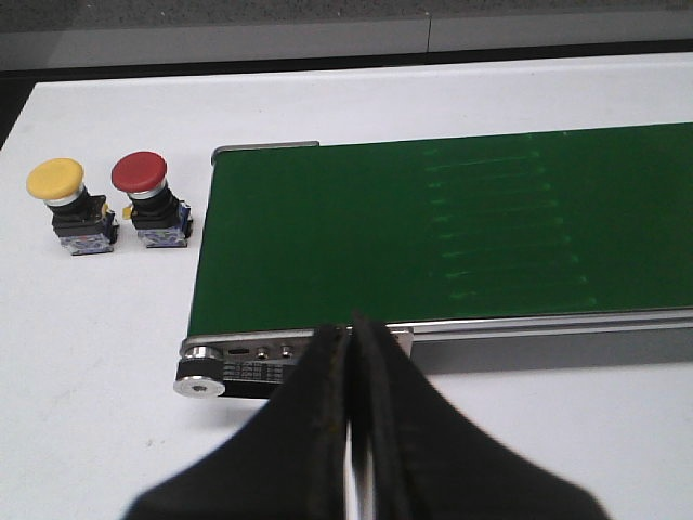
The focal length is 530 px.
Q: After a left-right mirror of this image, would the yellow button at column 54, row 179 sit in the right or left half?
A: right
Q: If the robot was trying to centre the red button at column 141, row 170, did its aim overshoot to the left?
A: no
Q: If the robot grabbed at the view's centre and missed the red button at column 141, row 170, on which side of the red button at column 141, row 170 did that attempt land, left or right?
A: right
